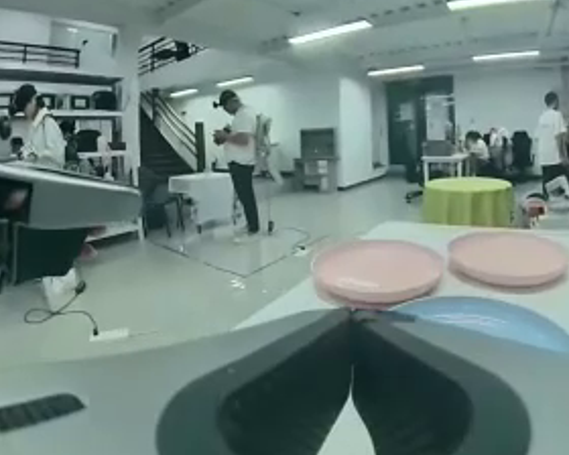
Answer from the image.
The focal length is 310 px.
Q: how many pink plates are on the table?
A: There are two pink plates.
Q: Give me the range from the camera to the blue plate @ column 502, row 321. [m] Round it.
A: 0.3 meters
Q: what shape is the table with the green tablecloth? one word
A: Round
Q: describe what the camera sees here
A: A dark gripper is over a white table with pink and blue plates, in a large workspace with several people in the background.
Q: Straight-line distance, point column 129, row 90 to point column 551, row 206 (m)? Round it.
A: 4.6 meters
